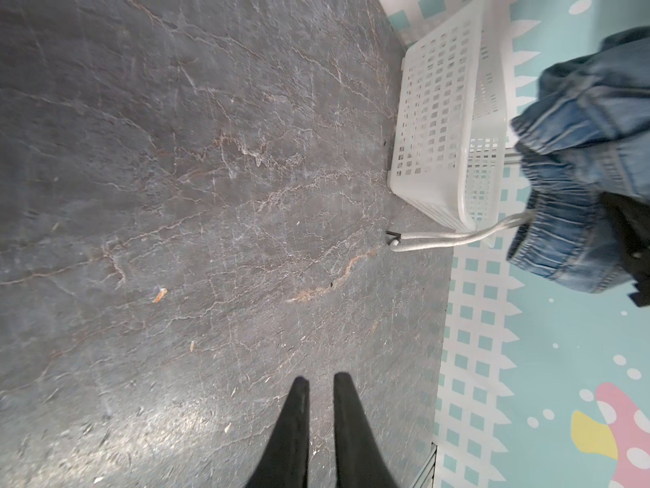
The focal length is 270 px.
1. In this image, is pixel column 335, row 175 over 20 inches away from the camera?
No
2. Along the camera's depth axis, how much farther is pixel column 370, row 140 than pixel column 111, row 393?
8 inches
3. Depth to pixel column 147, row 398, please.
6 inches
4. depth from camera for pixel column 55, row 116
5 inches
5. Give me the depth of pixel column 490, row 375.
27 inches
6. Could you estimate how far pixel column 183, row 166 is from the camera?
6 inches
